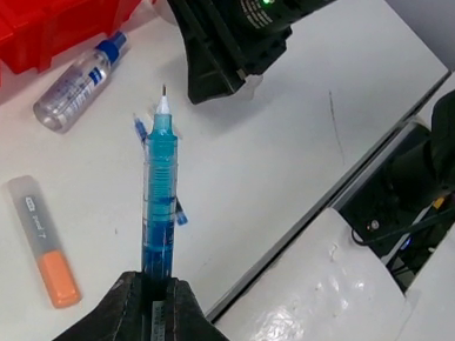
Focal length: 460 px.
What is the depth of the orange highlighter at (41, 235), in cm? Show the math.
True span ~ 12.0 cm
Edges: (19, 178), (69, 306)
Span in pixels = sqrt((69 - 19)**2 + (306 - 178)**2) = 137 px
Depth = focal length * true span / span in pixels = 460 * 12.0 / 137 = 40.3 cm
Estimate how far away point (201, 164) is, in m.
0.47
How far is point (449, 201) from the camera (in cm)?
57.6
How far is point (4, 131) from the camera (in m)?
0.42
